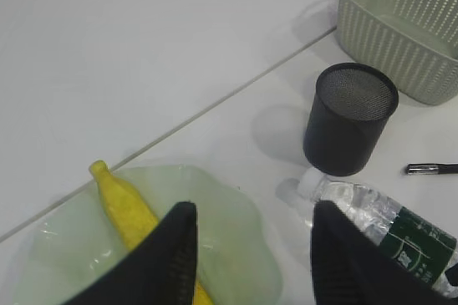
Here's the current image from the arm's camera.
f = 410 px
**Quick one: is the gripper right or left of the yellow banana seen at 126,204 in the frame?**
Right.

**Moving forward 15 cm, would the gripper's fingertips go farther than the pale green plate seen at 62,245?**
No.

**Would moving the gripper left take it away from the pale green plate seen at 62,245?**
No.

